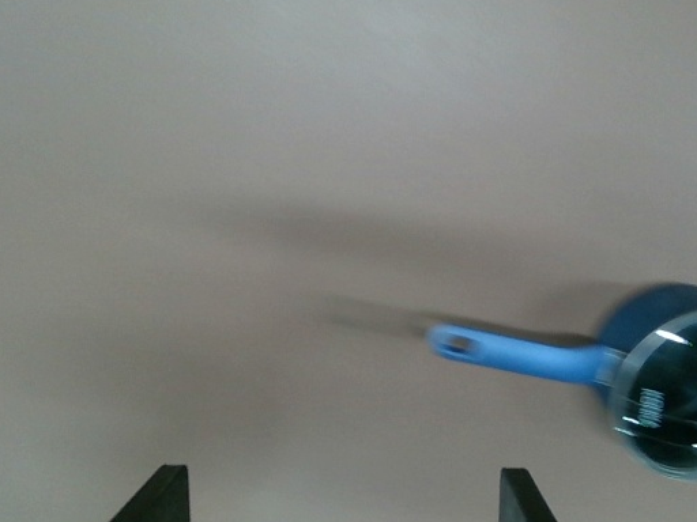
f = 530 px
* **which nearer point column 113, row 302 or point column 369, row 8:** Point column 369, row 8.
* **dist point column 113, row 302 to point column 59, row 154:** 15 cm.
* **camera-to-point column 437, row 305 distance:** 51 cm.
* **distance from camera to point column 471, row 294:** 51 cm.
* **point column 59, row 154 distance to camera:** 49 cm.
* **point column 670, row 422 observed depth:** 43 cm.
